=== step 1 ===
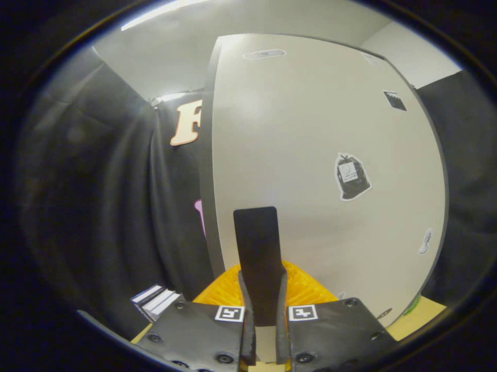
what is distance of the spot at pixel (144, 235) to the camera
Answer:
64.7 cm
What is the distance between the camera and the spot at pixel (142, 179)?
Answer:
71.2 cm
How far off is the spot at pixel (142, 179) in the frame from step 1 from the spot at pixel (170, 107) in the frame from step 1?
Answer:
55.4 cm
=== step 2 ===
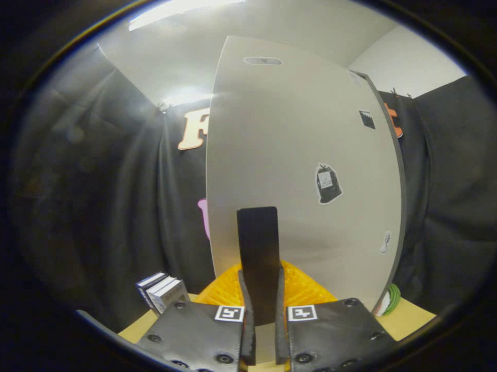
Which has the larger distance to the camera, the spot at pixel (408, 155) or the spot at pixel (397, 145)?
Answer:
the spot at pixel (408, 155)
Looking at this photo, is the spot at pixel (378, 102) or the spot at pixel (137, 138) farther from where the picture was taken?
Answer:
the spot at pixel (137, 138)
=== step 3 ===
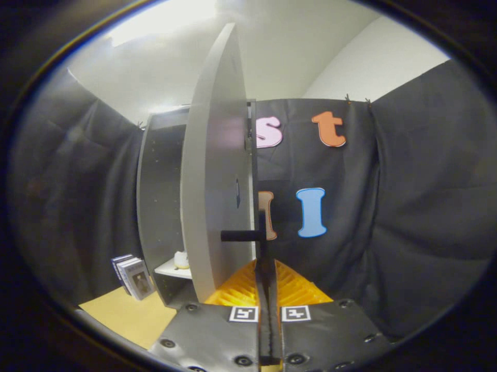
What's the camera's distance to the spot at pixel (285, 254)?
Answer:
82.1 cm
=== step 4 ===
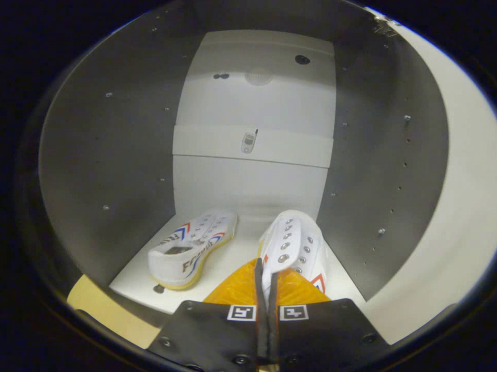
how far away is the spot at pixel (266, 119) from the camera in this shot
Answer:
32.1 cm
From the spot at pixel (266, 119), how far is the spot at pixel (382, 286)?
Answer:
37.8 cm
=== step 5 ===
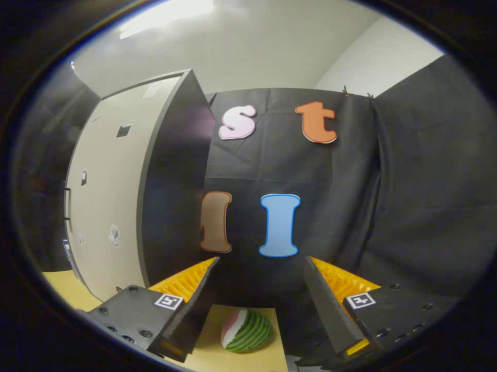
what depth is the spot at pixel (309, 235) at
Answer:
64.8 cm
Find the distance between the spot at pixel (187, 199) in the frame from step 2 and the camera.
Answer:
84.6 cm
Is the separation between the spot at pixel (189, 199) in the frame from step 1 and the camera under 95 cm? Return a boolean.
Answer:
true
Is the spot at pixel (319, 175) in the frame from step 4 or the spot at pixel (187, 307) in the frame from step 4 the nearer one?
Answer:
the spot at pixel (187, 307) in the frame from step 4
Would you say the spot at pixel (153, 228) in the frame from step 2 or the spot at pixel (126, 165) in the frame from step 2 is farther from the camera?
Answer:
the spot at pixel (153, 228) in the frame from step 2
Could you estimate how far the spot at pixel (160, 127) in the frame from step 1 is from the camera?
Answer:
83.5 cm
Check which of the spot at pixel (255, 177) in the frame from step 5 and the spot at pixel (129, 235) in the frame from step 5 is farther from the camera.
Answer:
the spot at pixel (255, 177) in the frame from step 5
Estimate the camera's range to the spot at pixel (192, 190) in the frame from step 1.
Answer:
75.7 cm
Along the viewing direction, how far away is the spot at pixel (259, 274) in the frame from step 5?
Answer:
65.6 cm
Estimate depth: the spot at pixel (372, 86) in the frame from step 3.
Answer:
74.3 cm
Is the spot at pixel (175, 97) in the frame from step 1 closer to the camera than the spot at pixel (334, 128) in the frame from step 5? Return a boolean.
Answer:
false
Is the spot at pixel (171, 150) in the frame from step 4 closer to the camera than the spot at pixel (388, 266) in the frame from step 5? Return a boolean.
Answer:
true
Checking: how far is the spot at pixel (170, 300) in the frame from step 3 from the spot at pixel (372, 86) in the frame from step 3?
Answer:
179.7 cm
